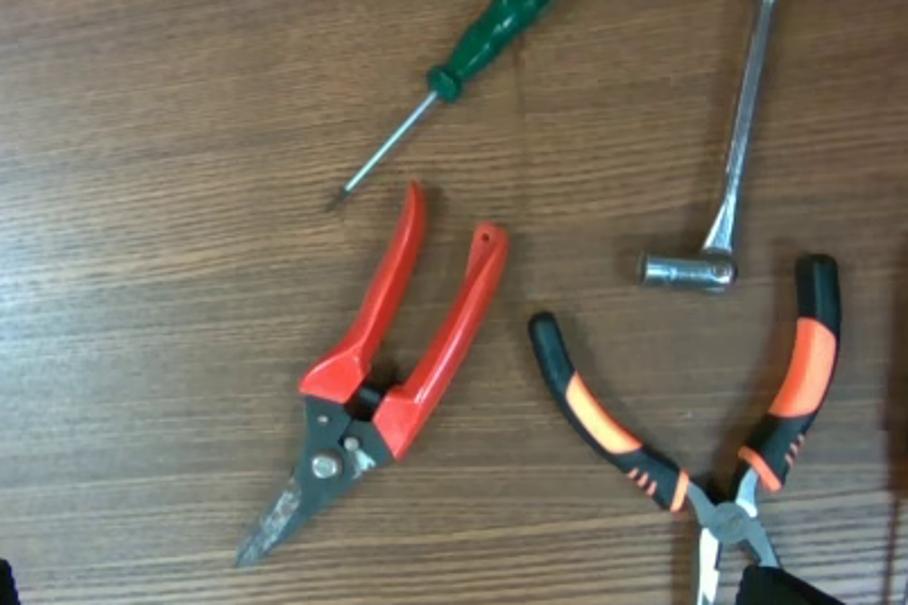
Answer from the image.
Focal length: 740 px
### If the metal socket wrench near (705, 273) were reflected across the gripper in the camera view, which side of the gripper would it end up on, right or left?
left

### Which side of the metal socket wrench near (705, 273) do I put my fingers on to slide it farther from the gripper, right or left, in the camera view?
left

